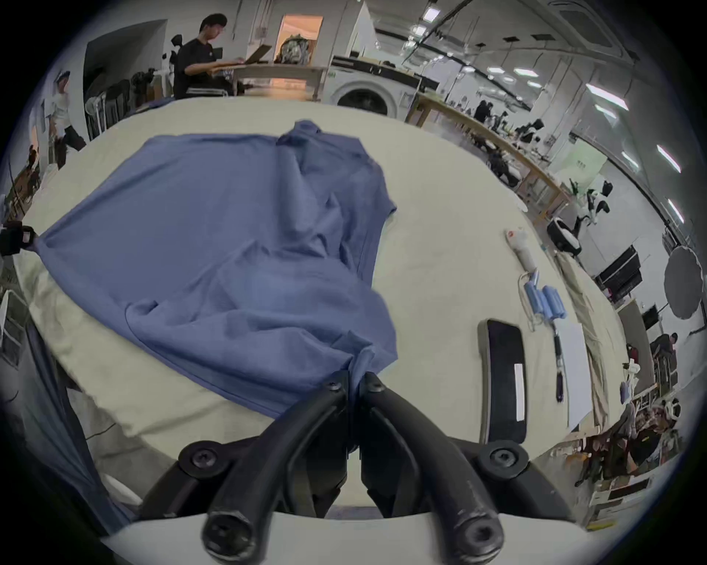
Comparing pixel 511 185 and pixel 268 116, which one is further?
pixel 511 185

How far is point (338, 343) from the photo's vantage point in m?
0.173

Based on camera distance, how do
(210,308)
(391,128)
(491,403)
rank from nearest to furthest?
1. (210,308)
2. (491,403)
3. (391,128)

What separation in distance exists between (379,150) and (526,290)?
18.28 inches

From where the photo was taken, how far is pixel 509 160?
9.156ft

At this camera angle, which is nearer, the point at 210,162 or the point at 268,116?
the point at 210,162

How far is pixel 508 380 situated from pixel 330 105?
3.561ft

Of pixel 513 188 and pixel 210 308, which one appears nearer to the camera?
pixel 210 308

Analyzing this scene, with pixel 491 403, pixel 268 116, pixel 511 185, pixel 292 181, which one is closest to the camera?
pixel 491 403

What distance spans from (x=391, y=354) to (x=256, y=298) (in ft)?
0.433

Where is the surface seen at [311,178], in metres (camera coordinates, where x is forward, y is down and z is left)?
(0.300, -0.163, 0.066)

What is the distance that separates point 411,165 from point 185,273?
51.0 centimetres

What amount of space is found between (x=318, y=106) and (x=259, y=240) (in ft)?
2.640

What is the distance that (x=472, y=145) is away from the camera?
4.543m

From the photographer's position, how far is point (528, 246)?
1.174 feet

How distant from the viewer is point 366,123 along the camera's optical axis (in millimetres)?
601

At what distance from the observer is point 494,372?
19.5 centimetres

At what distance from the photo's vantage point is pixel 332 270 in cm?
21.7

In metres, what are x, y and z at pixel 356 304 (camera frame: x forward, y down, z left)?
(0.200, 0.021, -0.003)

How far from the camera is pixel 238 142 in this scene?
0.332m

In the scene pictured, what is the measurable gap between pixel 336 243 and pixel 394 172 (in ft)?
0.887

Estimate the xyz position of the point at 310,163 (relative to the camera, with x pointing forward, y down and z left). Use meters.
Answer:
(0.315, -0.204, 0.072)

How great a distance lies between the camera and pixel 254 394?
129 mm
